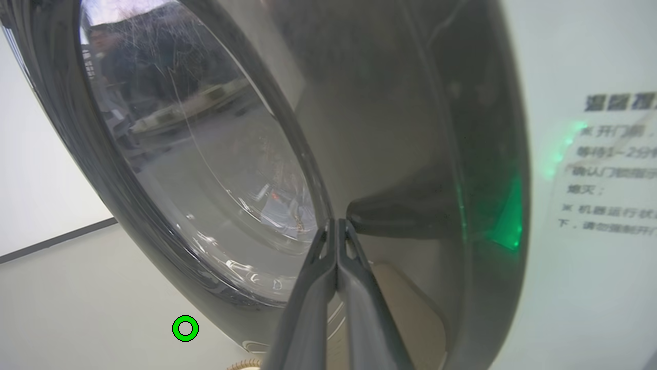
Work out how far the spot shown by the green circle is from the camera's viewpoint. 633 mm.
